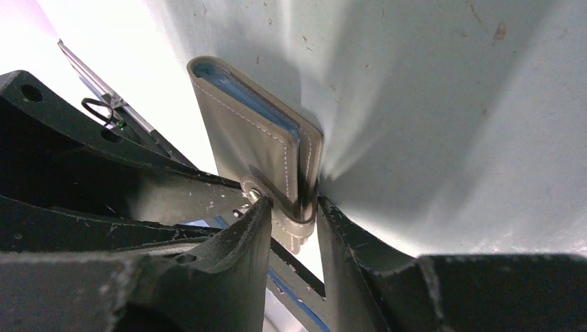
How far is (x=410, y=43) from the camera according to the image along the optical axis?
7.3cm

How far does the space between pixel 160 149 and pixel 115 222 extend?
0.270m

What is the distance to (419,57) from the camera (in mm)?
73

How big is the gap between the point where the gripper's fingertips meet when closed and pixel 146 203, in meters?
0.080

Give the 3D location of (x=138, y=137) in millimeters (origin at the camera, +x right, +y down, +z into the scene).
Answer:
(-210, -40, 395)

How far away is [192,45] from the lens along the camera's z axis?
15.8 centimetres

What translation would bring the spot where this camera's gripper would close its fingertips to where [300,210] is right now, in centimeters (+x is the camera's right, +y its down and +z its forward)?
(0.3, 0.4, -0.6)

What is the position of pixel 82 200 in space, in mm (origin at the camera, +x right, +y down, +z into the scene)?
(-104, 16, 144)

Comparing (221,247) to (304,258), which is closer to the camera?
(221,247)

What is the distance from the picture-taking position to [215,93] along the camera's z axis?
13.0cm

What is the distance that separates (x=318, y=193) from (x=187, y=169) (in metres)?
0.068

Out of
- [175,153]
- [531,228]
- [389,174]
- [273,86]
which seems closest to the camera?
[531,228]

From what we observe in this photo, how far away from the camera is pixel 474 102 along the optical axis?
6.9 centimetres

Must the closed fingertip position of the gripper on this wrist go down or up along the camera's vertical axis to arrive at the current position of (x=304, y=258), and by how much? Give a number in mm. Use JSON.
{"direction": "down", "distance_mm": 49}

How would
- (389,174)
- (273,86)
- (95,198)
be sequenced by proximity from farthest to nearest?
1. (95,198)
2. (273,86)
3. (389,174)

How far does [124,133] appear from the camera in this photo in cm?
40.8

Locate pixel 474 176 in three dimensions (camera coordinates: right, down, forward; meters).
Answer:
(0.048, 0.003, 0.080)

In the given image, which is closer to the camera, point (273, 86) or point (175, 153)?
point (273, 86)

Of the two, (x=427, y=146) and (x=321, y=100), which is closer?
(x=427, y=146)

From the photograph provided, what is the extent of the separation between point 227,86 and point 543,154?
0.116 m

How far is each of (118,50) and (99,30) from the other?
3.3 cm

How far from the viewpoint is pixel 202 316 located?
0.050 meters

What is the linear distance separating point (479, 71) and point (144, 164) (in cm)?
13.9

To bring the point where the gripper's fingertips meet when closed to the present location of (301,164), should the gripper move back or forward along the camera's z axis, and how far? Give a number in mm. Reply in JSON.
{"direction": "back", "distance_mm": 24}

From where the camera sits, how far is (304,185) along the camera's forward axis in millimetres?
131

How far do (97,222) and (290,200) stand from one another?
7.8 cm

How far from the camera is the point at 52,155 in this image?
0.130 metres
